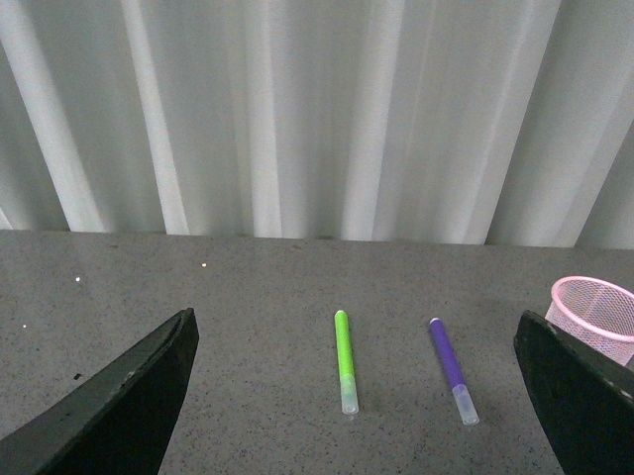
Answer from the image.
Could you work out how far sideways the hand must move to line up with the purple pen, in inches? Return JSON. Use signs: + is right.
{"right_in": 5.4}
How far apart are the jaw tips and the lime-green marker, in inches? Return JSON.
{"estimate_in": 13.2}
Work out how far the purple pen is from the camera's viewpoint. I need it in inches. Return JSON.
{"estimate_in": 16.5}
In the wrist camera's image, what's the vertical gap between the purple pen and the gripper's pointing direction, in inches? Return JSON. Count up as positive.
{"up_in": -10.1}
